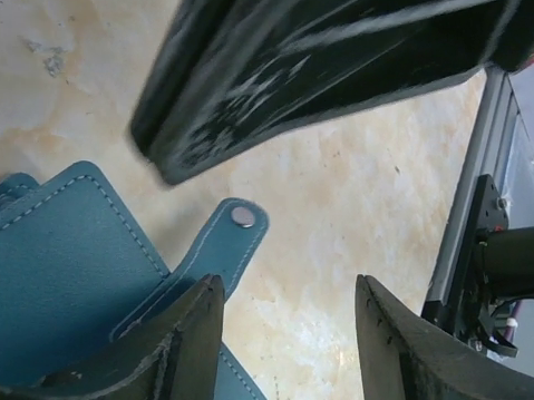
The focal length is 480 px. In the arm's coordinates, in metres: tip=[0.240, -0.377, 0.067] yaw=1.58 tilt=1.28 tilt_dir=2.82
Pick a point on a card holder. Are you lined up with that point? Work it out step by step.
Card holder: pixel (19, 291)
Where the gripper would land if it went straight down: (178, 300)
Error right in the image ~ -0.068 m
Error up in the image ~ -0.005 m
Image right, in the arm's axes = (cos(yaw), sin(yaw)) = (cos(1.58), sin(1.58)) = (-0.009, 1.000)
Image up, in the arm's axes = (-sin(yaw), cos(yaw)) = (-1.000, -0.009)
Move = error right * image right + error up * image up = -0.068 * (-0.009, 1.000) + (-0.005) * (-1.000, -0.009) = (0.006, -0.068) m
Goal = tip + move = (0.240, -0.377) + (0.006, -0.068) = (0.246, -0.445) m
Length of the move = sqrt(0.006**2 + (-0.068)**2) = 0.068 m
Lined up (within 0.02 m)? 0.068 >= 0.02, so no
